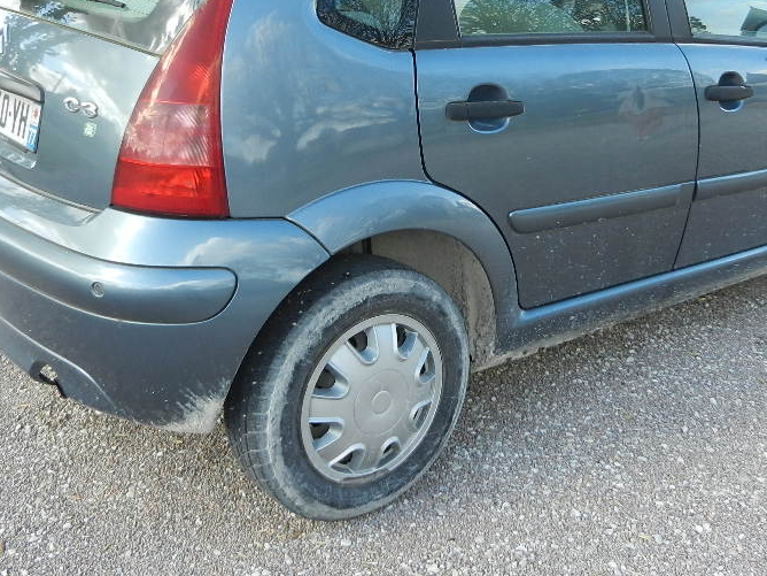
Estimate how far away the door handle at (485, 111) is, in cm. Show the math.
Opposite edges: (445, 112), (524, 109)
True size ≈ 17.6 cm
Apparent size = √((524 - 445)² + (112 - 109)²) = 79 px
Focal length ≈ 980 px
Depth = focal length · true size / apparent size = 980 · 17.6 / 79 = 218.3 cm
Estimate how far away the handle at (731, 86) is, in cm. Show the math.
Opposite edges: (704, 90), (752, 90)
True size ≈ 13.6 cm
Apparent size = 752 - 704 = 48 px
Depth = focal length · true size / apparent size = 980 · 13.6 / 48 = 277.7 cm
